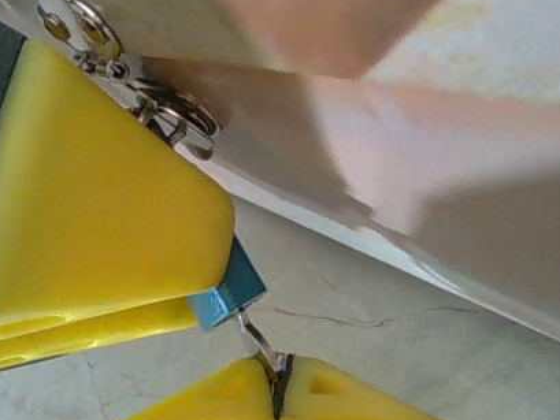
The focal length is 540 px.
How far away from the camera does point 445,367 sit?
0.115 meters

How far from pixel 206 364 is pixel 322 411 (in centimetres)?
7.8

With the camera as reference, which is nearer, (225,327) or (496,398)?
(496,398)

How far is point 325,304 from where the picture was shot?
0.136 metres

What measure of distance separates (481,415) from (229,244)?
0.062 meters

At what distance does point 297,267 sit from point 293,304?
10mm

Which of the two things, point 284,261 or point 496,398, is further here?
point 284,261

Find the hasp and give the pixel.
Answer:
(154,106)

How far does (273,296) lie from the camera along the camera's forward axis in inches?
5.72

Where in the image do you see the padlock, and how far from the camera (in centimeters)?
(230,292), 8.9 centimeters

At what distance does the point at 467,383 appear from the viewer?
0.111 meters

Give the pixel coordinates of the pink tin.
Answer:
(411, 21)

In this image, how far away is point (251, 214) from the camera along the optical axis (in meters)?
0.164

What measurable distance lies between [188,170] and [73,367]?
121mm

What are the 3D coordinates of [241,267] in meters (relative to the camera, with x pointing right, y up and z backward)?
(-0.007, -0.010, -0.092)

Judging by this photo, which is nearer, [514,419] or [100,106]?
[100,106]

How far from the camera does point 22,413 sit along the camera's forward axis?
17.3 centimetres

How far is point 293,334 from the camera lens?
5.38 inches

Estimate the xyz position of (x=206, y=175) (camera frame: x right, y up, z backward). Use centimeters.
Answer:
(-1.1, 0.5, -8.2)

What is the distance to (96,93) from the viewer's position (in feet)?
0.218

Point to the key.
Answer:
(263, 346)
